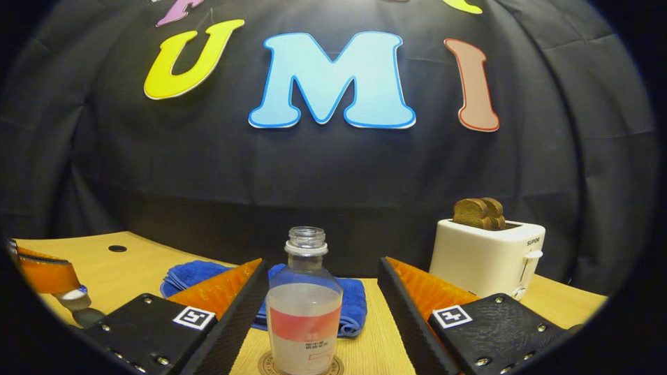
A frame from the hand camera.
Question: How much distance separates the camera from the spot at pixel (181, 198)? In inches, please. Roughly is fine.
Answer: 18 in

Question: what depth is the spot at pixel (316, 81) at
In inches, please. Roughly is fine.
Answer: 17 in

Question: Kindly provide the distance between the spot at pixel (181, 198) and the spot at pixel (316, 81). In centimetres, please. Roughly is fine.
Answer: 45 cm

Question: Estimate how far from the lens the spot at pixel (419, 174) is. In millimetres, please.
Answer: 435 mm

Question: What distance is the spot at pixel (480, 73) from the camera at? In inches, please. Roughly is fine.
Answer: 17 in

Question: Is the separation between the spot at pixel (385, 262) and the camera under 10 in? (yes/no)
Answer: yes

